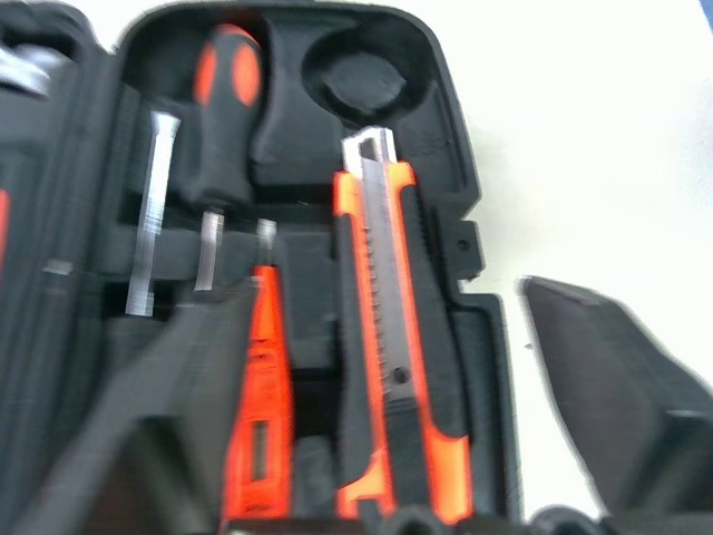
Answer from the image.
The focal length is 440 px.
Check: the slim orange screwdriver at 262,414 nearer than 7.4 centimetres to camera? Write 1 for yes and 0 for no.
0
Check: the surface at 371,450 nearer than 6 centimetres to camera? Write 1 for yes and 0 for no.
0
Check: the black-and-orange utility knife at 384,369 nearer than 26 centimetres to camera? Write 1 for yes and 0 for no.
1
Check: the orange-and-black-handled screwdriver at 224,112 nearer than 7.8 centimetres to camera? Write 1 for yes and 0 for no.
0
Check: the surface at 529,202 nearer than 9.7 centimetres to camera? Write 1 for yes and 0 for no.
0
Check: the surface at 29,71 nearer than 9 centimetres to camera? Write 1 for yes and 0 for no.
0
